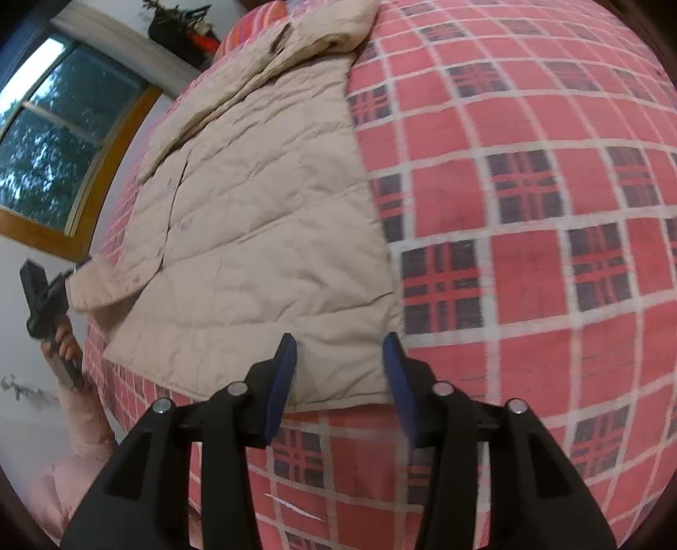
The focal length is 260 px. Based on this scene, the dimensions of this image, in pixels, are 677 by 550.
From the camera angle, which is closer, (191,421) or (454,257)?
(191,421)

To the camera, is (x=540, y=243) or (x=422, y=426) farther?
(x=540, y=243)

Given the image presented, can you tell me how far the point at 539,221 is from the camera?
0.108 metres

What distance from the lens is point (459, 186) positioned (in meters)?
0.133

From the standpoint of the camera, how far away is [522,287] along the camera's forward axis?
10.9cm

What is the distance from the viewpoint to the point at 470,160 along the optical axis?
0.433ft

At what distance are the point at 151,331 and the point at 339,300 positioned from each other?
23.9cm

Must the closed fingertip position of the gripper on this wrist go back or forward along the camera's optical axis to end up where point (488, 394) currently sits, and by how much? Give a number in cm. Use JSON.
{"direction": "back", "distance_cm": 2.3}

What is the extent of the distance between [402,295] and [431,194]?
0.203 feet

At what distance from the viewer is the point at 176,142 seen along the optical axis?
1.035 ft

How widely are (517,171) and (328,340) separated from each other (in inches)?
5.74

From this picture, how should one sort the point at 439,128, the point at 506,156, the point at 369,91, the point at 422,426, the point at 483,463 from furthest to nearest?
the point at 369,91
the point at 439,128
the point at 506,156
the point at 483,463
the point at 422,426

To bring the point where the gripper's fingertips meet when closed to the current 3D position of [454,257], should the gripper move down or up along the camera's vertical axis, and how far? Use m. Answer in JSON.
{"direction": "up", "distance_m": 0.047}

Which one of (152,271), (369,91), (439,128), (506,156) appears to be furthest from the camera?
(152,271)

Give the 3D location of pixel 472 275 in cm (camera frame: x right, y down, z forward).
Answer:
(6.9, -0.1, 12.2)

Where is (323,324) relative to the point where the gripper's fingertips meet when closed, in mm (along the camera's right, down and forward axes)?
(-10, -12, 4)

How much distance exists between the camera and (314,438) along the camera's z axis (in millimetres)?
144

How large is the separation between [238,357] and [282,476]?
98 mm

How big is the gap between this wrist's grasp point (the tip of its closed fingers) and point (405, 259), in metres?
0.059

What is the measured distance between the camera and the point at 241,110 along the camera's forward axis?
0.250 metres

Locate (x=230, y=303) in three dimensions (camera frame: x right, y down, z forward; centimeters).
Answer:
(-7.8, 1.9, 17.4)

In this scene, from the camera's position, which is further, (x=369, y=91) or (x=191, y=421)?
(x=369, y=91)

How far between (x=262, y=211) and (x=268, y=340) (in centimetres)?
9.1

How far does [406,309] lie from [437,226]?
1.96 inches

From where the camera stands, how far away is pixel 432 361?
0.124m

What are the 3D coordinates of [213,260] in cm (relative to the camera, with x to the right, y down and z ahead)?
(-10.3, -1.4, 19.5)

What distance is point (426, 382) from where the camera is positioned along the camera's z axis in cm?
8.3
